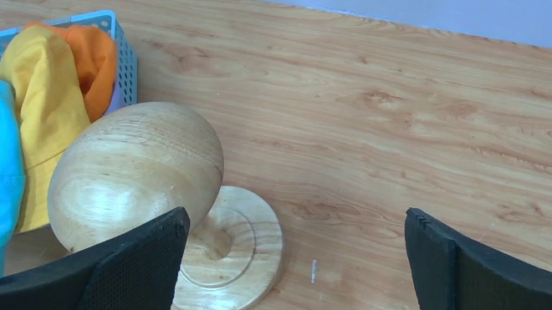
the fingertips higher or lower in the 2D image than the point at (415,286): higher
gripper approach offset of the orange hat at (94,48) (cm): 30.2
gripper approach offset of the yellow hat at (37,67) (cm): 21.0
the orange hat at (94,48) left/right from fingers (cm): 25.2 to the left
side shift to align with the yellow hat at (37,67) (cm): 25.4 to the left
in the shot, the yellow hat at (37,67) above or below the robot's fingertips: above
